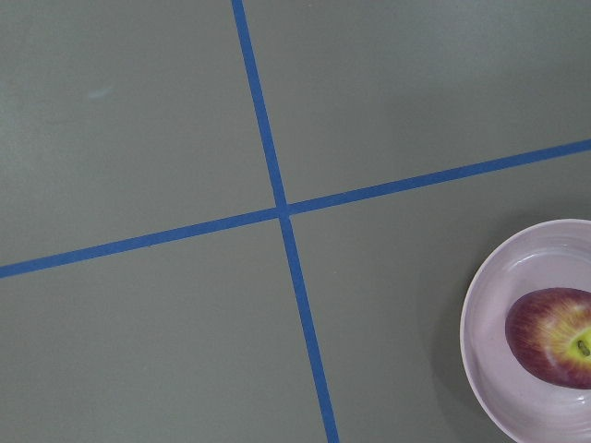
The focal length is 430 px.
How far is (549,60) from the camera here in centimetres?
41.0

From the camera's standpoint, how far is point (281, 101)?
400 mm

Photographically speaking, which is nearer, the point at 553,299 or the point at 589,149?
the point at 553,299

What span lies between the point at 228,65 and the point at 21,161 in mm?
209

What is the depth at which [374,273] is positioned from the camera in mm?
386

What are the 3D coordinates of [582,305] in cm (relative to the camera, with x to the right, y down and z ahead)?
(20.9, 6.0, 31.2)

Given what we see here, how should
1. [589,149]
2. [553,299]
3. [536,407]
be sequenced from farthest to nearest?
[589,149]
[536,407]
[553,299]

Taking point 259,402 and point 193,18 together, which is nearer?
point 259,402

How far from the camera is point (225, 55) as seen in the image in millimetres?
403

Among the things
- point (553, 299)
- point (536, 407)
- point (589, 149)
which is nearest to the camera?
point (553, 299)

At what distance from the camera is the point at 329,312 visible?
0.38 m

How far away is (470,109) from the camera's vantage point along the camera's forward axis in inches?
15.88

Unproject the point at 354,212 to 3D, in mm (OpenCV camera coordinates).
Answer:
(54, -10, 392)

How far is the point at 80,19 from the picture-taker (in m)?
0.40

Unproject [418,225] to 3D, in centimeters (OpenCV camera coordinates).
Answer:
(11.3, 0.2, 39.1)

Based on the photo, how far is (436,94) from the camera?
40.4 centimetres

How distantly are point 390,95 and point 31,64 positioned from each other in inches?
13.25

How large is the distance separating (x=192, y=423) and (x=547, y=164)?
39.7 cm

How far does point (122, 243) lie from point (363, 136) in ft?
0.79

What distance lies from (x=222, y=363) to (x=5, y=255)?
0.22m

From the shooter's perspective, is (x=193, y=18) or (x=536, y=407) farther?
(x=193, y=18)

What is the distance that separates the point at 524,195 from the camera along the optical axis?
0.40 meters

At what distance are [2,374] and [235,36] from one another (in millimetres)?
368
